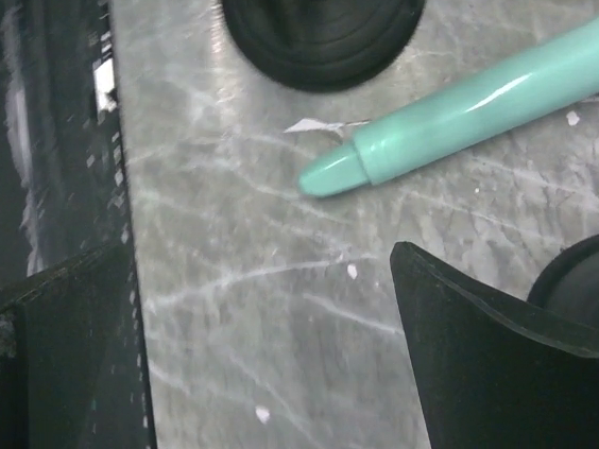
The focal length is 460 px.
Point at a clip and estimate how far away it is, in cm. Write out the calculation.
Position in the image: (324, 3)
Edges: (224, 15), (420, 15)
Apparent span = 420 - 224 = 196 px
True span ~ 10.8 cm
Distance from the camera = focal length * true span / apparent span = 460 * 10.8 / 196 = 25.3 cm
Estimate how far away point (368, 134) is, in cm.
23.5
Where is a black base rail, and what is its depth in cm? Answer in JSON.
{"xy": [28, 152], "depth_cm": 29.5}
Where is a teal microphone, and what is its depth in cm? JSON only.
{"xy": [495, 99], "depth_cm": 21.8}
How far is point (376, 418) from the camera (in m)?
0.271
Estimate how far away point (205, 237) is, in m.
0.282
